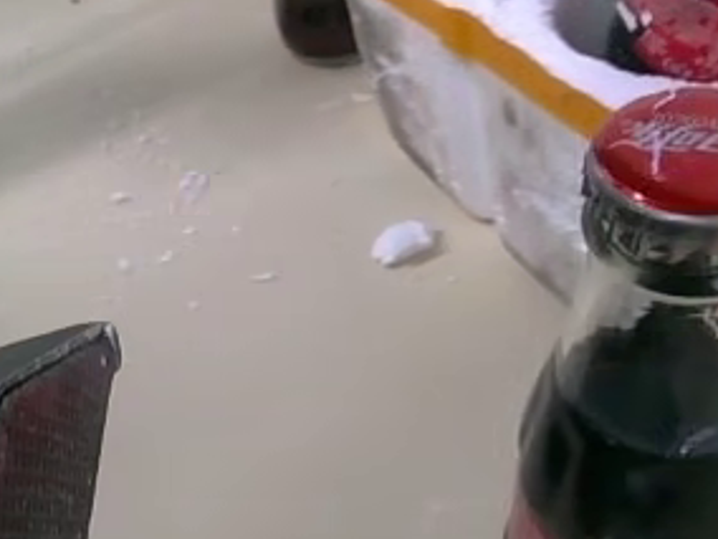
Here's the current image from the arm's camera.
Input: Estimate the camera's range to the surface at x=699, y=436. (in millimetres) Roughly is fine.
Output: 148
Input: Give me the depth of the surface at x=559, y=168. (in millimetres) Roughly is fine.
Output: 291
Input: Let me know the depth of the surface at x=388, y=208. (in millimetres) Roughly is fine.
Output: 388
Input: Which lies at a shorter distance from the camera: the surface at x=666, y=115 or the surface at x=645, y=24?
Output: surface at x=666, y=115
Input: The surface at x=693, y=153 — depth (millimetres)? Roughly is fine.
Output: 132
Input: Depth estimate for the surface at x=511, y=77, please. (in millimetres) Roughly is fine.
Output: 286
